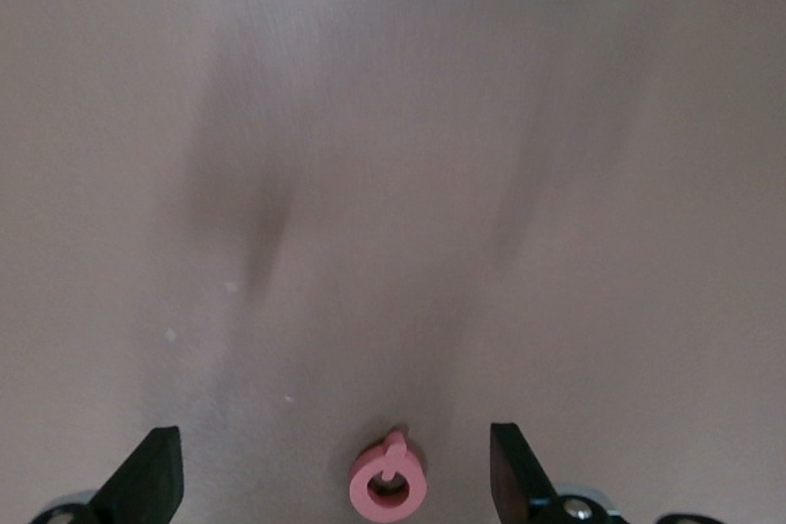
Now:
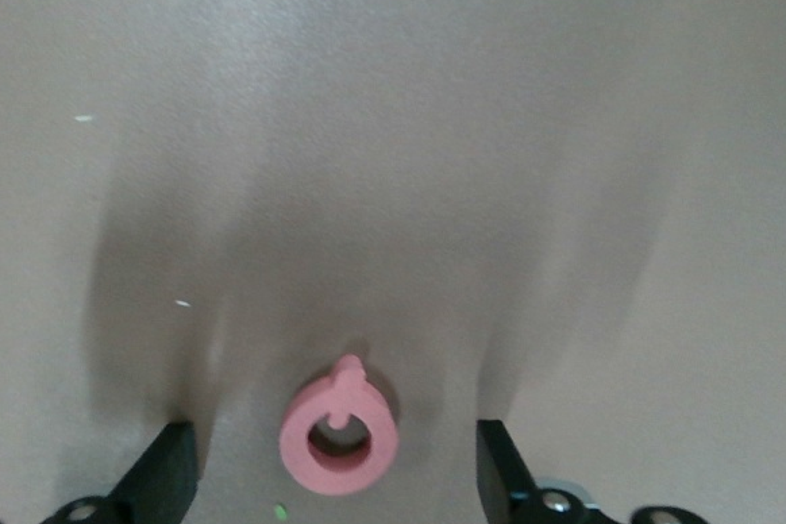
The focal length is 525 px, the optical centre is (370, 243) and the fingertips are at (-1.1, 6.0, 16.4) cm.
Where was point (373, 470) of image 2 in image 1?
[411, 506]
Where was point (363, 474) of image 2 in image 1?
[405, 508]
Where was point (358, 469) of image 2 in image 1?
[401, 505]
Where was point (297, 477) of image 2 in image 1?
[361, 511]
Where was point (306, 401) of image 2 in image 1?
[367, 463]
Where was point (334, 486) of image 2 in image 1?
[385, 517]
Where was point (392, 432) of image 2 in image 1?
[423, 482]
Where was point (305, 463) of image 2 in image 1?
[366, 502]
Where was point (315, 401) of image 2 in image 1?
[372, 463]
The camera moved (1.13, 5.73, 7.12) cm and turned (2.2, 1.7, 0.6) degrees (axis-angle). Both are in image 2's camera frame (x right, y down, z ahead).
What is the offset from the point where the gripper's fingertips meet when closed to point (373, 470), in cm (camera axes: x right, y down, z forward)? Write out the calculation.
Match in image 1: (411, 506)
Lens distortion: small
Without the rotation = (411, 506) rotated by (-2.2, -1.7, -0.6) degrees = (399, 531)
Shift in y = 531 - 470 = 61 px
Pixels from centre = 531 - 243 = 288 px
Depth = (focal length * move down - pixels from centre * move ahead) / shift = (525 * 5.73 - 288 * 7.12) / 61 = (3008.25 - 2050.56) / 61 = 957.69 / 61 = 15.7 cm
Right of the camera = (x - centre x) * depth / focal length = (373 - 370) * 15.7 / 525 = 0.1 cm
Down from the camera = (y - centre y) * depth / focal length = (470 - 243) * 15.7 / 525 = 6.8 cm
Offset = (right, down, depth) - fingertips = (0.1, 6.8, 15.7) - (-1.1, 6.0, 16.4) = (1.2, 0.8, -0.7) cm
Between the fingers? yes
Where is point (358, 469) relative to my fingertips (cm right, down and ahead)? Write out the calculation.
Match in image 1: (401, 505)
Lens distortion: small
Without the rotation = (401, 505) rotated by (-2.2, -1.7, -0.6) degrees = (389, 530)
Shift in y = 530 - 469 = 61 px
Pixels from centre = 530 - 243 = 287 px
Depth = (focal length * move down - pixels from centre * move ahead) / shift = (525 * 5.73 - 287 * 7.12) / 61 = (3008.25 - 2043.44) / 61 = 964.81 / 61 = 15.8 cm
Right of the camera = (x - centre x) * depth / focal length = (358 - 370) * 15.8 / 525 = -0.4 cm
Down from the camera = (y - centre y) * depth / focal length = (469 - 243) * 15.8 / 525 = 6.8 cm
Offset = (right, down, depth) - fingertips = (-0.4, 6.8, 15.8) - (-1.1, 6.0, 16.4) = (0.7, 0.8, -0.6) cm
Between the fingers? yes
